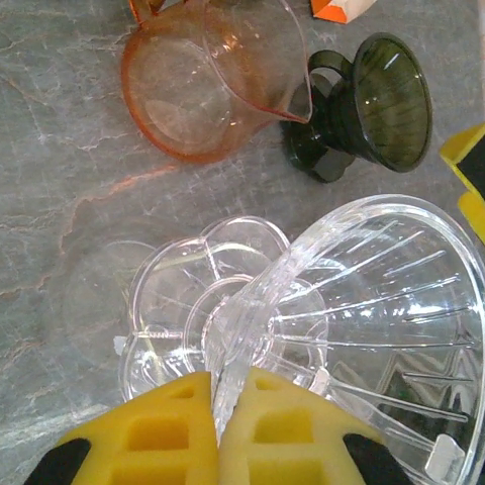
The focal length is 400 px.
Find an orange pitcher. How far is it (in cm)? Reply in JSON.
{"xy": [213, 70], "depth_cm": 30.5}
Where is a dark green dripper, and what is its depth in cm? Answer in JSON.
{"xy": [395, 126], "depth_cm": 34.2}
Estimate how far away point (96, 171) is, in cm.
25.0
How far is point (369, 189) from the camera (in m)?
0.416
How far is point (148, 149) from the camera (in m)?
0.271
